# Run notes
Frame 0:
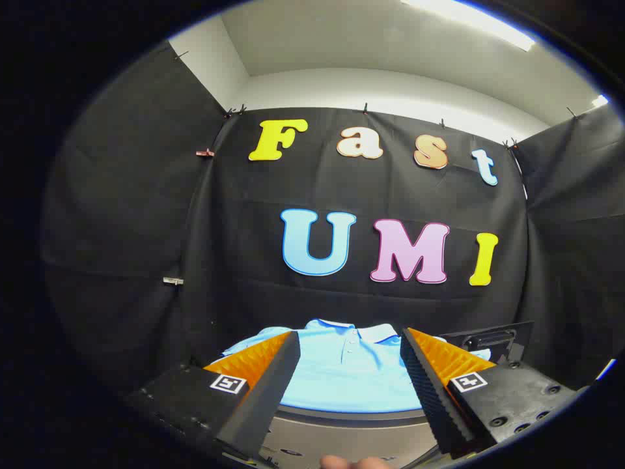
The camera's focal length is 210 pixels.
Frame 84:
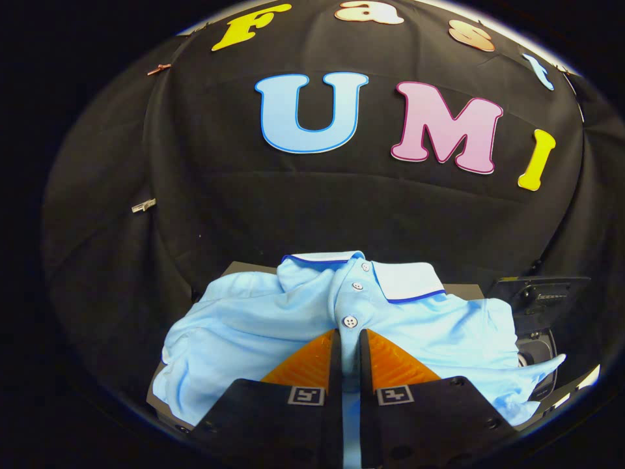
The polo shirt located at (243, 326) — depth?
6.6 in

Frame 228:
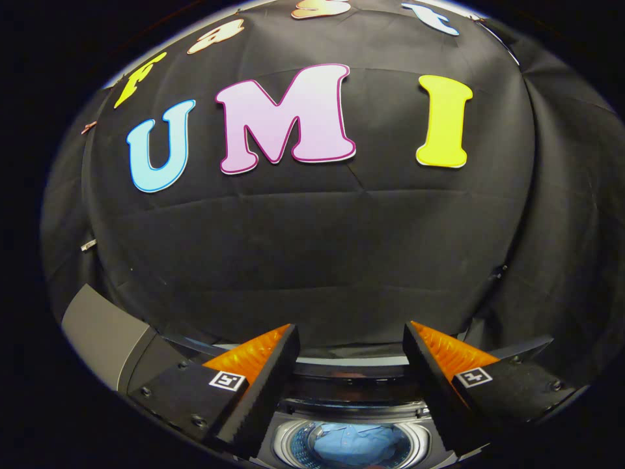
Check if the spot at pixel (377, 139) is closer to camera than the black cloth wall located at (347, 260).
Yep

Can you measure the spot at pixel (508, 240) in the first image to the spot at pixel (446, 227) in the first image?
17.4 in

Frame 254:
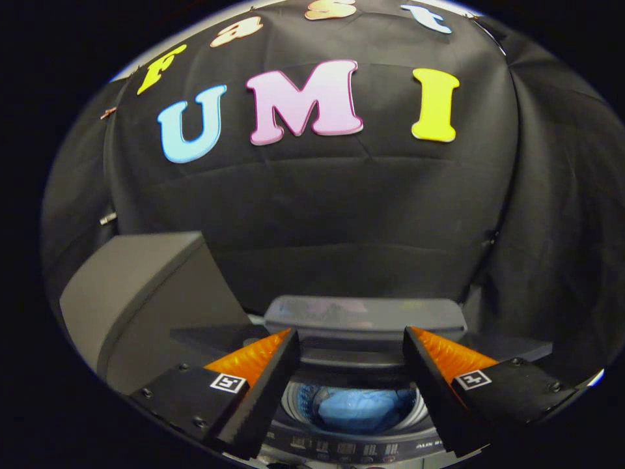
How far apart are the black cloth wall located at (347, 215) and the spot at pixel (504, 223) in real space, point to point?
26.0 in

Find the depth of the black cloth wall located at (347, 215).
28.4 in

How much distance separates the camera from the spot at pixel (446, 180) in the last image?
23.1 in

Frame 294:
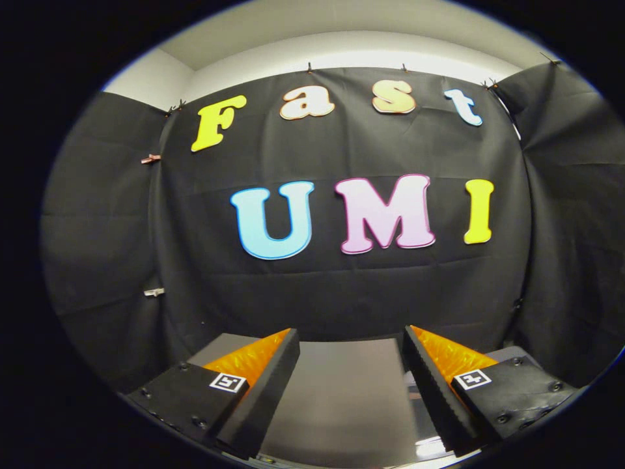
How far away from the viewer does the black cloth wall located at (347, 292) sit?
30.7 in

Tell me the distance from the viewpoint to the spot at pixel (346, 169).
29.2 in

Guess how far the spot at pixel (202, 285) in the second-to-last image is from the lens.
11.2 in

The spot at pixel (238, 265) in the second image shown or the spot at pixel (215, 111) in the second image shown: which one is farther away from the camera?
The spot at pixel (215, 111) in the second image shown

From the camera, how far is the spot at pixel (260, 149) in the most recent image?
30.4 in

